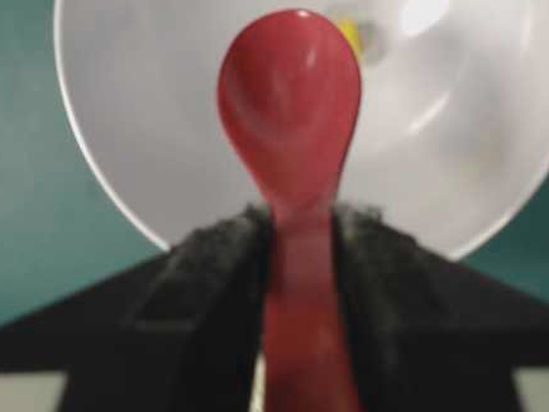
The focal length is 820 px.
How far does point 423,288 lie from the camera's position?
0.102 m

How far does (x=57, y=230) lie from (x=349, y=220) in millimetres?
206

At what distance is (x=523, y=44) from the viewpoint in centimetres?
21.9

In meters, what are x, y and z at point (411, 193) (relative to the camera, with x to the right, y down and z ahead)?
(0.038, -0.003, 0.228)

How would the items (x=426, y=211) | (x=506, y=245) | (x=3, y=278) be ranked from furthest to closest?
1. (x=3, y=278)
2. (x=506, y=245)
3. (x=426, y=211)

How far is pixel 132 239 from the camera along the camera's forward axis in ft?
1.017

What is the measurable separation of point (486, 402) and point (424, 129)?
0.169 metres

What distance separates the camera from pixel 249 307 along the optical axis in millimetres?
118

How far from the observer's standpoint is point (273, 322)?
12.5 cm

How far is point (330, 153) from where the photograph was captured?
0.529ft

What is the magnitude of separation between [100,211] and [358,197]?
0.115 meters

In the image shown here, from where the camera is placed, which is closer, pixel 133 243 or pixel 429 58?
pixel 429 58

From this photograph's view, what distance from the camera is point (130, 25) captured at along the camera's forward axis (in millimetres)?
241

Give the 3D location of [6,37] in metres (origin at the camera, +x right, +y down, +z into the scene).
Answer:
(-0.099, -0.063, 0.308)

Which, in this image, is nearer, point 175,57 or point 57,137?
point 175,57

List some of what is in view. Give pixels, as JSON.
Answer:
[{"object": "pink-red spoon", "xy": [290, 101]}, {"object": "yellow hexagonal prism block", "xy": [352, 34]}]

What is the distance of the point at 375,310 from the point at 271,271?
0.036 meters

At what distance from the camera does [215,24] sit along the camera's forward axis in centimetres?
25.8
